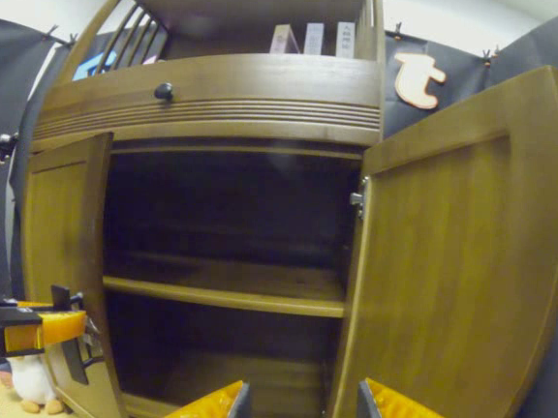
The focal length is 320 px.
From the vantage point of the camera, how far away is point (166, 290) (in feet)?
1.307

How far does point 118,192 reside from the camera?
759 millimetres

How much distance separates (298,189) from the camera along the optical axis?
730mm

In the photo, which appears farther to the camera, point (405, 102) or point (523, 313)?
point (405, 102)

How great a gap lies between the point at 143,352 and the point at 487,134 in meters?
0.808

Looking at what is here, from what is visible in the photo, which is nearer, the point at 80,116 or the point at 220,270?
the point at 80,116

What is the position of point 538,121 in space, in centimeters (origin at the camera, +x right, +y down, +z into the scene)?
(10.8, -5.1, 9.5)

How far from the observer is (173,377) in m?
0.542

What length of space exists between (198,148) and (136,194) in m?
0.453

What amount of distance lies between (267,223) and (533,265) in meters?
0.651

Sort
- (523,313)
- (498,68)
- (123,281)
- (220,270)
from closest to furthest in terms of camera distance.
(523,313)
(123,281)
(220,270)
(498,68)

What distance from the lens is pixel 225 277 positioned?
20.34 inches

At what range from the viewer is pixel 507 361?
0.092 m

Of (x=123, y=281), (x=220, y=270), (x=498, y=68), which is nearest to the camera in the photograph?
(x=123, y=281)

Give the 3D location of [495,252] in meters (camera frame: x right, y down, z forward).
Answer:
(0.104, 0.019, 0.122)

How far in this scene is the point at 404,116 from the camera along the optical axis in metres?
1.066

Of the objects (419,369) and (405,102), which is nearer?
(419,369)

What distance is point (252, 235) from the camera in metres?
0.733

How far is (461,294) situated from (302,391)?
556 mm

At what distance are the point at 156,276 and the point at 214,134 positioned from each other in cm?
26.8

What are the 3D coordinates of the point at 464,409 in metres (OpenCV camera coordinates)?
(0.096, 0.113, 0.106)

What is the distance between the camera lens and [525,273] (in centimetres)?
9.8

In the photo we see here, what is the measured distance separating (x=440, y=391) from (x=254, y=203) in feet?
2.092
